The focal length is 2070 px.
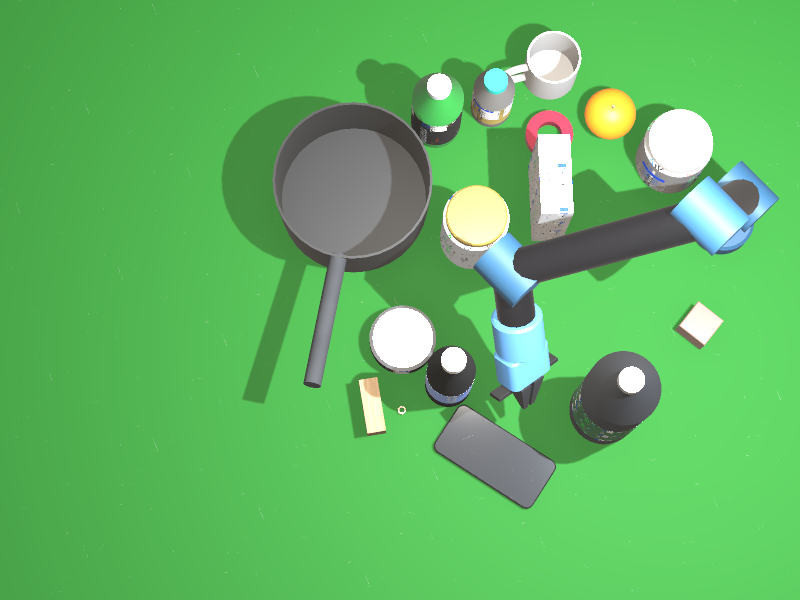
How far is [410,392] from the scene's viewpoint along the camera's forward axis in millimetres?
2662

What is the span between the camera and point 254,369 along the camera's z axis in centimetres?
266.5

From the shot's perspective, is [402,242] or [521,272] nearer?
[521,272]

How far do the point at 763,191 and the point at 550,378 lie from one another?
14.78 inches

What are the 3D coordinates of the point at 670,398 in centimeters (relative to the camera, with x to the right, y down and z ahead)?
(34.8, 12.7, 266.3)

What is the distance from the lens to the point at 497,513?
8.653 feet

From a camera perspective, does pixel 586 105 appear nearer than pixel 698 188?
No

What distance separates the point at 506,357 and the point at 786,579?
488 millimetres

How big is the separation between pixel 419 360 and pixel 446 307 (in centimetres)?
8.9

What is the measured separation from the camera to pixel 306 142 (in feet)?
8.842

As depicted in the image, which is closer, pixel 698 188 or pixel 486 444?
pixel 698 188

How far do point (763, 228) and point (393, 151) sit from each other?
19.40 inches

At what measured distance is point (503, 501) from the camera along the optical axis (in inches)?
103.94

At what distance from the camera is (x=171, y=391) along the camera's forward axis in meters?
2.660

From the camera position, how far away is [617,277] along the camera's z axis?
2689 millimetres

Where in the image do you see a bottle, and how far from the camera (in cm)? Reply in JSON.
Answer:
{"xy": [437, 109], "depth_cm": 256.5}

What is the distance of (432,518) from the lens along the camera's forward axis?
2.636 m

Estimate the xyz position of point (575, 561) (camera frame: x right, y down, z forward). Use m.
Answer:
(0.223, 0.332, 2.628)
